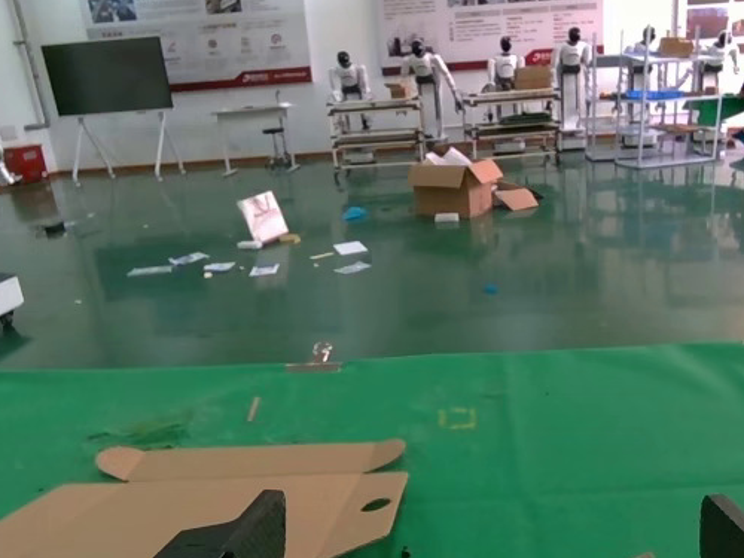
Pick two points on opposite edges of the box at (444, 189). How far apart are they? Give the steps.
Physical size ≈ 59.9 cm
Endpoints: (414, 190), (492, 188)
Size in the image = √((492 - 414)² + (190 - 188)²) = 78 px
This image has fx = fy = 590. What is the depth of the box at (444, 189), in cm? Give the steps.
Depth = focal length × physical size / size in the image = 590 × 59.9 / 78 = 453.1 cm
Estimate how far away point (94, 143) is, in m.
6.924
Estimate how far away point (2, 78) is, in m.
6.288
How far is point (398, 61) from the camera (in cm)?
704.8
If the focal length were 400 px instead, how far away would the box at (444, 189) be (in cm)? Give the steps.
Depth = focal length × physical size / size in the image = 400 × 59.9 / 78 = 307.2 cm
